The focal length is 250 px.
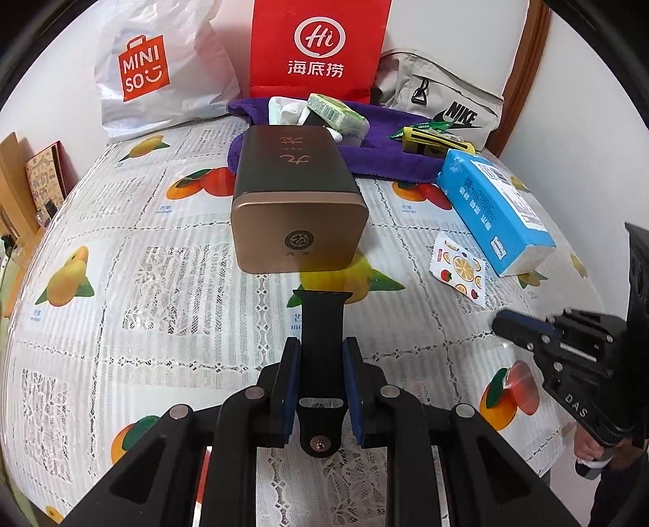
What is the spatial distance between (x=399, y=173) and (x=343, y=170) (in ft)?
0.460

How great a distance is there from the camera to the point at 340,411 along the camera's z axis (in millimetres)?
109

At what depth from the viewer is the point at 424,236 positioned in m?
0.226

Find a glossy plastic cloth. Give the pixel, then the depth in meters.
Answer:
(122,251), 0.162 meters

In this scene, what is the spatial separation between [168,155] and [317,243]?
26.0cm

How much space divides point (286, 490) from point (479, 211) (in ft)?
0.969

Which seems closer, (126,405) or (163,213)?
(126,405)

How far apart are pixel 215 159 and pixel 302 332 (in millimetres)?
237

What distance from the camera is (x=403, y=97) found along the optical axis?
37.6 cm

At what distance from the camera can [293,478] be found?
99 millimetres

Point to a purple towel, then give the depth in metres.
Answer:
(389, 160), 0.245 metres

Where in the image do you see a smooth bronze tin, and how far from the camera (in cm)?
(298,202), 12.9 cm

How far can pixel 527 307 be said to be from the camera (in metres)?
0.189

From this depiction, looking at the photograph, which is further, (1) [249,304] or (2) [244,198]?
(1) [249,304]

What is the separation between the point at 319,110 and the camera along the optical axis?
24.5 centimetres

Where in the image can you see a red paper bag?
(320, 44)

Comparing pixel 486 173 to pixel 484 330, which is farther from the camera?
pixel 486 173

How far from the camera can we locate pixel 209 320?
0.145 m

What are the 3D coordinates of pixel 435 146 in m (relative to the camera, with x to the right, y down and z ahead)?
(0.156, -0.184, 0.278)

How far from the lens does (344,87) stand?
35.0cm

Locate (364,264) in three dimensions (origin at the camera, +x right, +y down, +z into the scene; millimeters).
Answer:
(34, -14, 192)
